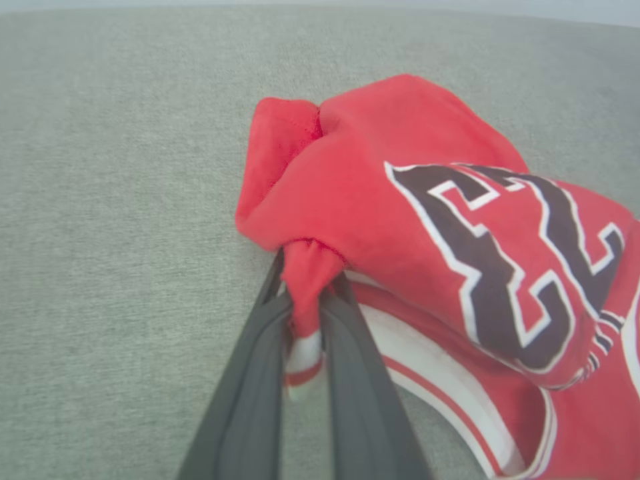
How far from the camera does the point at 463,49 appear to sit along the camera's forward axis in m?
0.30

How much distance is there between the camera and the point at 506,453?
0.14 m

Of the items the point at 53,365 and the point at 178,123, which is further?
the point at 178,123

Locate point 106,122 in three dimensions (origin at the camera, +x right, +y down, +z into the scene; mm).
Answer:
(-147, -81, 219)

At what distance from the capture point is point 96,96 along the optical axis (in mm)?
231

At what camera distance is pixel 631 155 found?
256mm

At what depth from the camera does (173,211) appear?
7.51 inches

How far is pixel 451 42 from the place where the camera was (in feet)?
1.01

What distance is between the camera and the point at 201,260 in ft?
0.59

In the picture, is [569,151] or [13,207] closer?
[13,207]

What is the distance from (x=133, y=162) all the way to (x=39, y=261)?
0.08m

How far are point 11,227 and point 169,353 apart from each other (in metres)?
0.12

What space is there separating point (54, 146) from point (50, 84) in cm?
7.0

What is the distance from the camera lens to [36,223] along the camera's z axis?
0.18m

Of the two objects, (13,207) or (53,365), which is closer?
(53,365)

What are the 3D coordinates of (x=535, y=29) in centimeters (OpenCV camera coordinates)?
(24.2, -23.6, 34.8)

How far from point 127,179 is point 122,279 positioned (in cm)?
6.6
